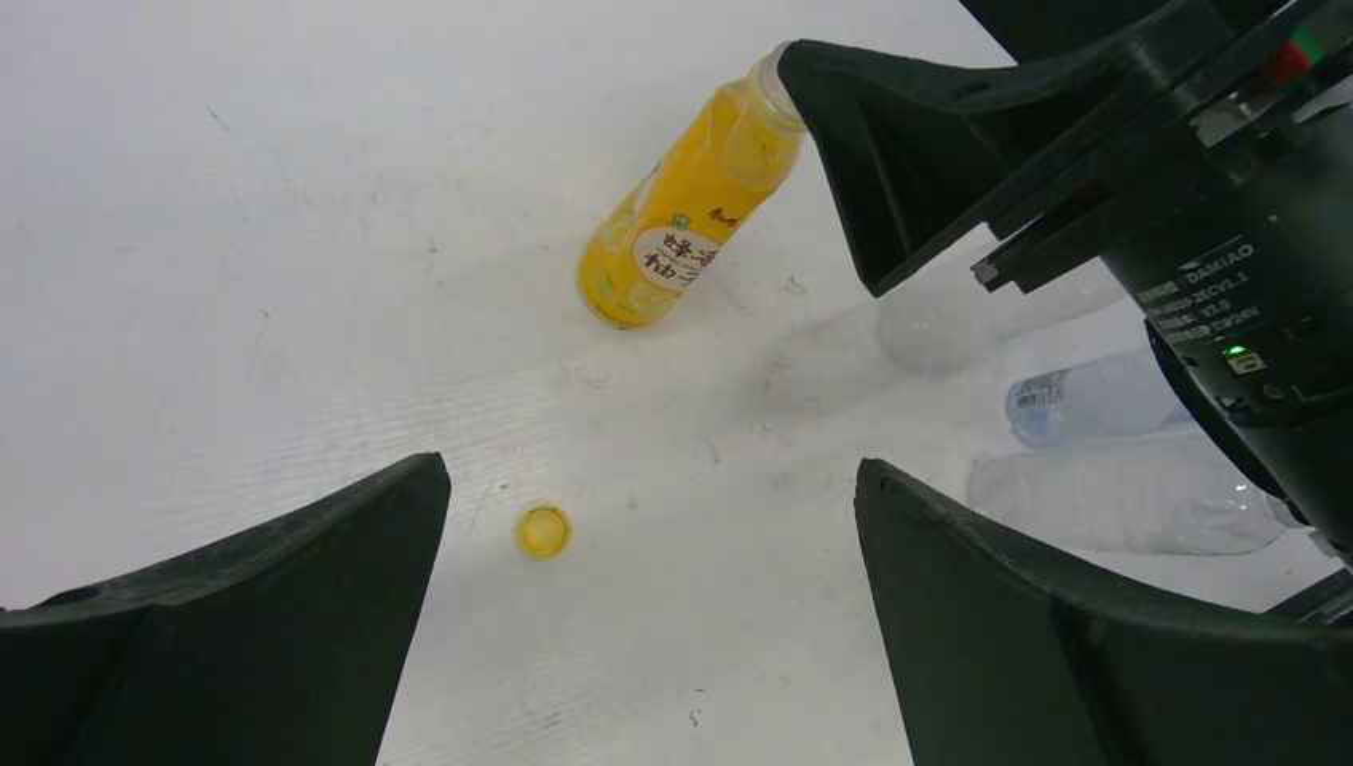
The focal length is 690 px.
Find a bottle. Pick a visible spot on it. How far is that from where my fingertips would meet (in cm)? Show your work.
Where the fingertips would meet: pixel (649, 470), depth: about 14.9 cm
Bottle: pixel (1143, 495), depth: about 37.2 cm
Forward = object depth - fingertip depth = 37.2 - 14.9 = 22.3 cm
Right of the fingertips: about 26.1 cm
Down from the fingertips: about 3.9 cm
Distance = sqrt(forward^2 + right^2 + down^2) = sqrt(22.3^2 + 26.1^2 + 3.9^2) = 34.6 cm
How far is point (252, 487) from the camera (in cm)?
35.4
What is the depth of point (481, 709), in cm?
36.9
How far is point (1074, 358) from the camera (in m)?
0.554
